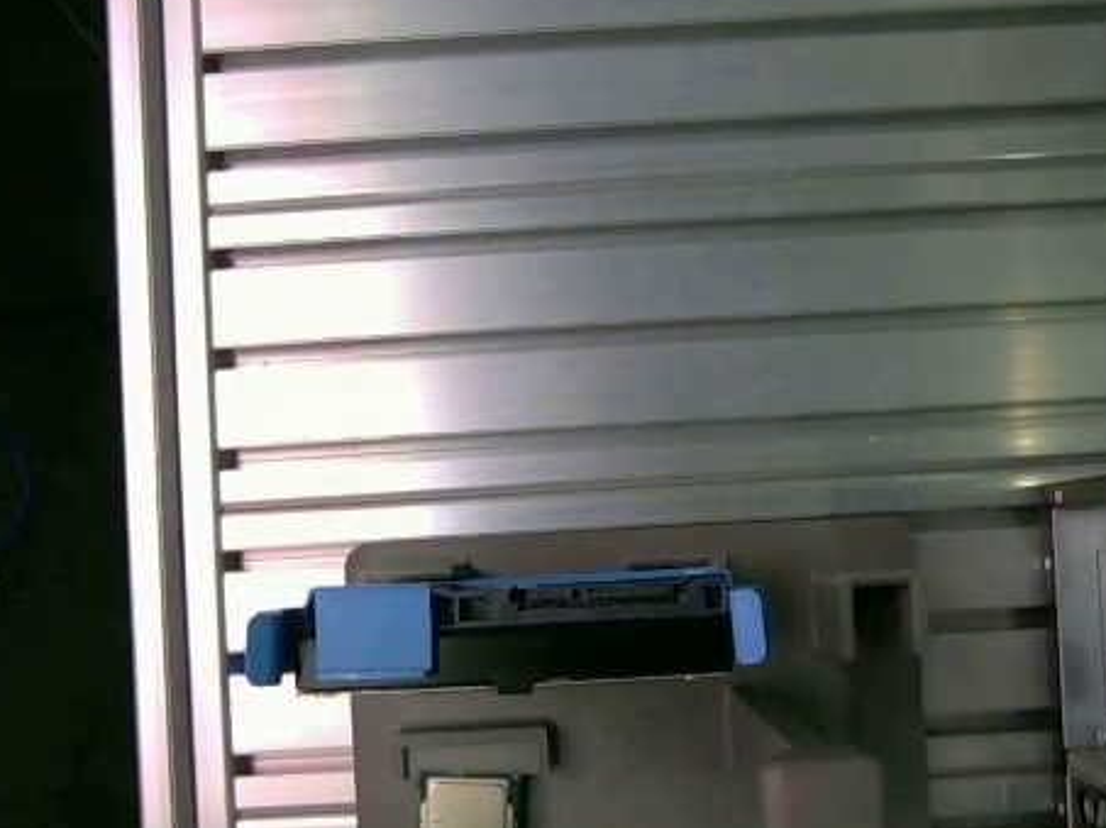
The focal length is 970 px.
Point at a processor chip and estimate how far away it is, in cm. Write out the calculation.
Pixel: (467, 814)
Edges: (421, 824), (513, 824)
Size in pixels = 513 - 421 = 92 px
Physical size ≈ 3.4 cm
Depth = focal length · physical size / size in pixels = 970 · 3.4 / 92 = 35.8 cm
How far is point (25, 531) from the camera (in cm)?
121.4
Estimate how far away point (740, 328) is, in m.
0.38
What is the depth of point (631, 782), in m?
0.37
